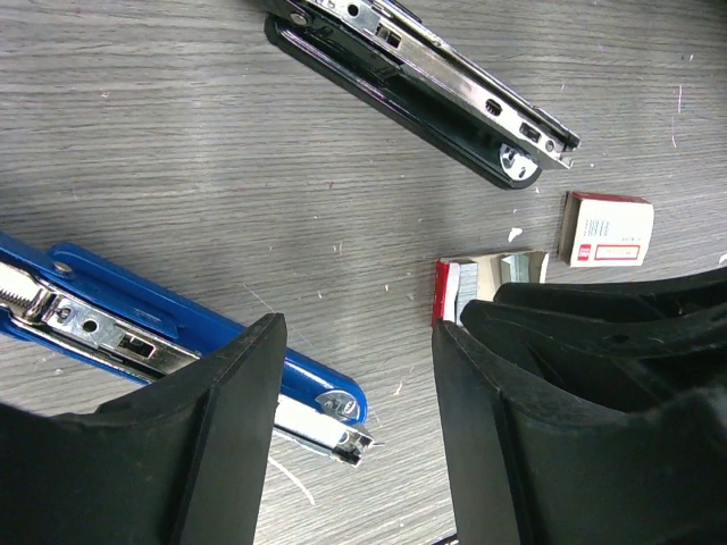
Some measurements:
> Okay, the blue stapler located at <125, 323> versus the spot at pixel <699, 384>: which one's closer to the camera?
The spot at pixel <699, 384>.
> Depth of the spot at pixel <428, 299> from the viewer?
Approx. 231 mm.
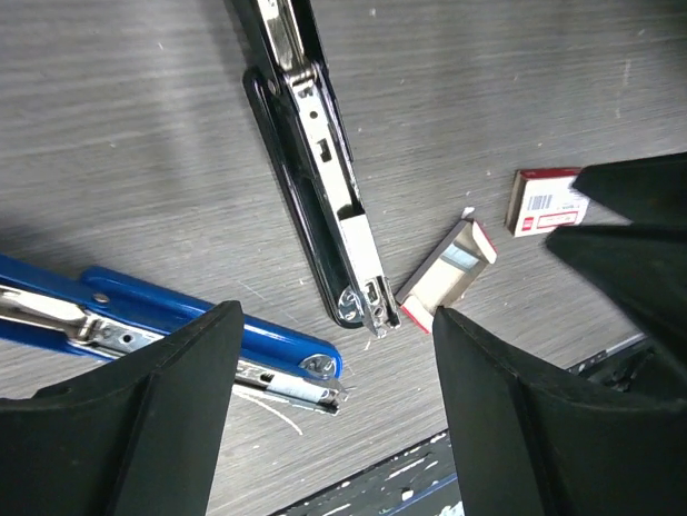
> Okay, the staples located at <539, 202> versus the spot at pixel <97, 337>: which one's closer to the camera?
The spot at pixel <97, 337>.
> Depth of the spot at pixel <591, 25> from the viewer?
Approx. 268 mm.
